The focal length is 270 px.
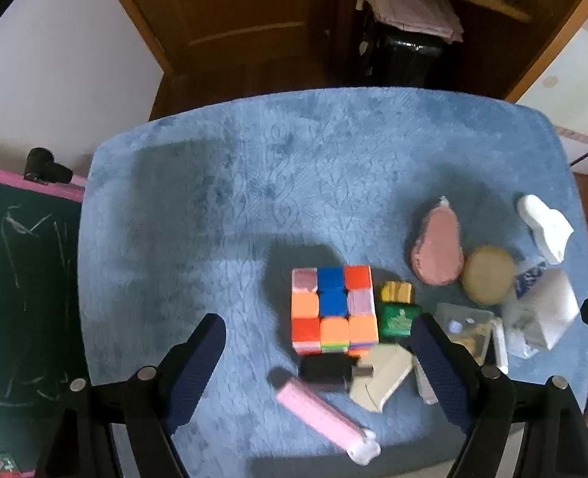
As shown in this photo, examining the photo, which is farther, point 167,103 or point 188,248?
point 167,103

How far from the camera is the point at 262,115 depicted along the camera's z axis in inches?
10.28

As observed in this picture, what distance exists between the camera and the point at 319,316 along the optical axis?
0.164 meters

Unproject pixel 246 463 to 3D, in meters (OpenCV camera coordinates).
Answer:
(-0.053, 0.222, 0.198)

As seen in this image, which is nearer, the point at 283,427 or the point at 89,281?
the point at 283,427

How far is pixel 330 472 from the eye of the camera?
188mm

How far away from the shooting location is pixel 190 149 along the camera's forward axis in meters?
0.263

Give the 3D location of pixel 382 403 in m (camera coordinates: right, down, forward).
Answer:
(0.068, 0.132, 0.179)

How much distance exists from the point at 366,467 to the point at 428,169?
30.1 centimetres

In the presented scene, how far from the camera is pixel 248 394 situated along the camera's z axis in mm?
212

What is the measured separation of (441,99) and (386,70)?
2.045 ft

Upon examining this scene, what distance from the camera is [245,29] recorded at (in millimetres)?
882

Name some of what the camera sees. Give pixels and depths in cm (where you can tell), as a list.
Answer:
- colourful puzzle cube (332,311): 16.5 cm
- blue-covered table (271,179): 24.6 cm
- small green box (398,321): 17.9 cm
- green chalkboard (10,311)
- pink bar (321,414): 18.4 cm
- black block (326,368): 17.1 cm

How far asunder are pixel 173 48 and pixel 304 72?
631mm

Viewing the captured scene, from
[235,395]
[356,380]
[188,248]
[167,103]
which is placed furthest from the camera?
[167,103]

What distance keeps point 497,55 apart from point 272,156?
69.0 centimetres

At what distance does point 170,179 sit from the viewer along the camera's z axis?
0.258 m

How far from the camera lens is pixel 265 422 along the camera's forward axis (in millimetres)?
206
